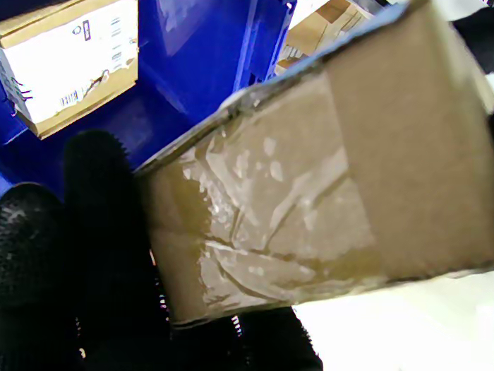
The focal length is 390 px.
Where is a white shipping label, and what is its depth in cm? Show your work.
Location: (51, 67)
Edge pixels: (0, 79), (137, 48)
Size in the image = sqrt((137 - 0)**2 + (79 - 48)**2) = 140 px
Actual size ~ 10.8 cm
Depth = focal length * actual size / size in the image = 390 * 10.8 / 140 = 30.1 cm
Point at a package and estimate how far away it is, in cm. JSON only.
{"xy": [55, 18], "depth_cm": 24.7}
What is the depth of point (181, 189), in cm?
10.1
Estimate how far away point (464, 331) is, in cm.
73.5
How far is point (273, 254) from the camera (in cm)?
8.9
